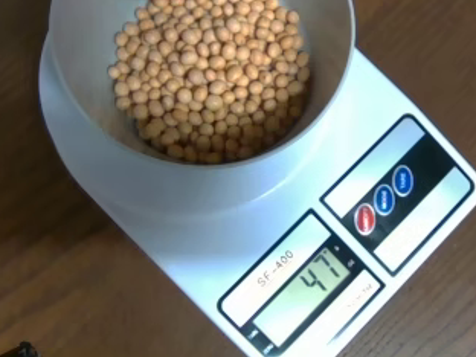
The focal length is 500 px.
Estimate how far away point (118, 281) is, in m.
0.258
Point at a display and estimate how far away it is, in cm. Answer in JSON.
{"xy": [321, 276], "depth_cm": 24.9}
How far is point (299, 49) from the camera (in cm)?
23.9
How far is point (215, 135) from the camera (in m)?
0.223
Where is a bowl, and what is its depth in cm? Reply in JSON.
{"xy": [138, 179], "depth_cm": 20.0}
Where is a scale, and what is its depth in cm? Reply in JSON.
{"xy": [290, 235], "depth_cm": 24.8}
